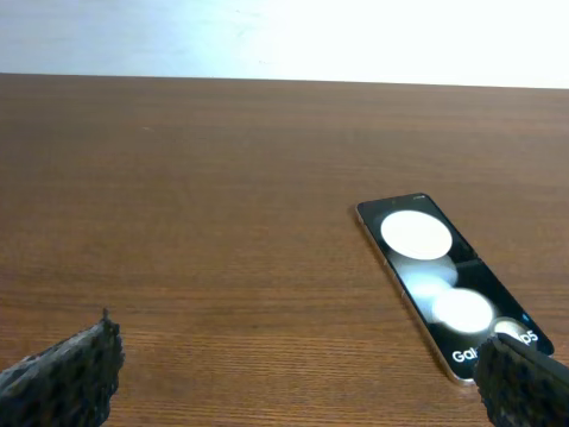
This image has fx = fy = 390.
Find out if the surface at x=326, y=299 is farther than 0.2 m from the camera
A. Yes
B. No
A
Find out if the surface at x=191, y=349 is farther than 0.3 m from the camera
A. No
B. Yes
A
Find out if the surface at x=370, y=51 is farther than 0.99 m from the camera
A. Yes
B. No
B
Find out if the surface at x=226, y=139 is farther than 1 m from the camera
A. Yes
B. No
B
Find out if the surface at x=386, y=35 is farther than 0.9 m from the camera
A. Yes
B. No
B
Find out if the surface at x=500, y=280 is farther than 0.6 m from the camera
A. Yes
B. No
B
